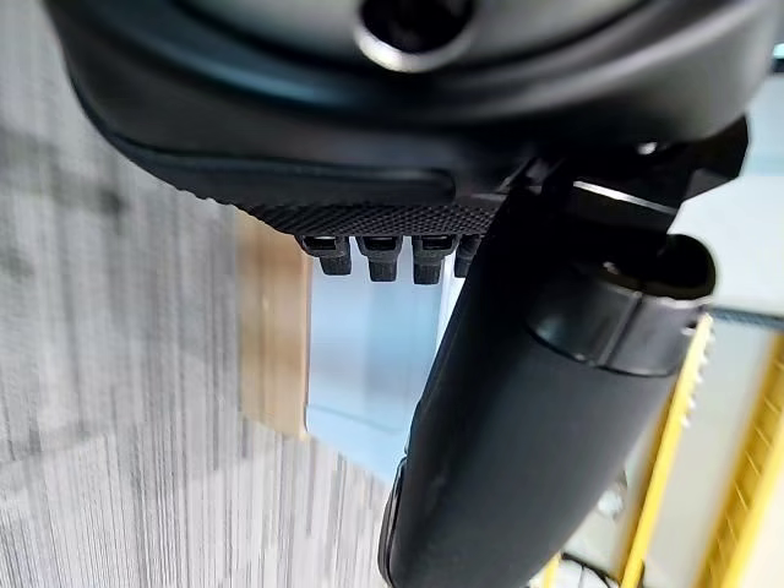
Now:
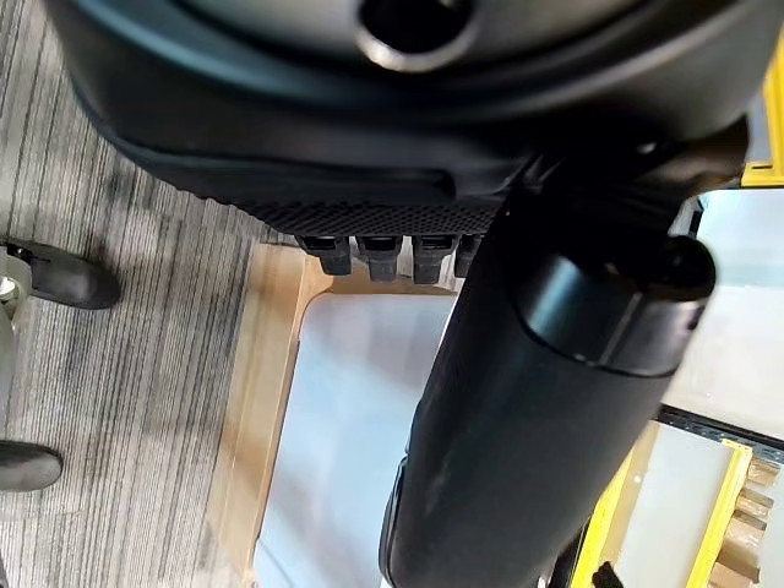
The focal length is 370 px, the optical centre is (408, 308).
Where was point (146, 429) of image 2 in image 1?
[184, 349]
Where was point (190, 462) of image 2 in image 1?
[222, 372]
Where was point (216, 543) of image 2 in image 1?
[251, 435]
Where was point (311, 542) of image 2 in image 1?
[367, 376]
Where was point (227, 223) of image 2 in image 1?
hidden
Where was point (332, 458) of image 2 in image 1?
[373, 318]
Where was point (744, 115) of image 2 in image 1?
on the gripper
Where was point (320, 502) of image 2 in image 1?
[369, 349]
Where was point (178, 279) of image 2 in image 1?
[183, 215]
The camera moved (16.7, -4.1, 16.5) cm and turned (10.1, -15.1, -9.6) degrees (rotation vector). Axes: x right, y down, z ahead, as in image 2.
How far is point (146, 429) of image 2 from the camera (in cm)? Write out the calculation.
In image 1: (184, 349)
Lens distortion: small
Without the rotation = (184, 349) rotated by (-10.1, 15.1, 9.6) degrees = (289, 381)
Parallax in x = 289 - 146 = 143 px
Pixels from centre = 289 - 408 = -119 px
Depth = (focal length * move right - pixels from centre * move ahead) / parallax = (370 * 16.7 - (-119) * 16.5) / 143 = (6179 - (-1963.5)) / 143 = 8142.5 / 143 = 56.9 cm
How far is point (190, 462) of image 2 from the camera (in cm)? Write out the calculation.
In image 1: (222, 372)
Lens distortion: small
Without the rotation = (222, 372) rotated by (-10.1, 15.1, 9.6) degrees = (315, 410)
Parallax in x = 315 - 190 = 125 px
Pixels from centre = 315 - 408 = -93 px
Depth = (focal length * move right - pixels from centre * move ahead) / parallax = (370 * 16.7 - (-93) * 16.5) / 125 = (6179 - (-1534.5)) / 125 = 7713.5 / 125 = 61.7 cm
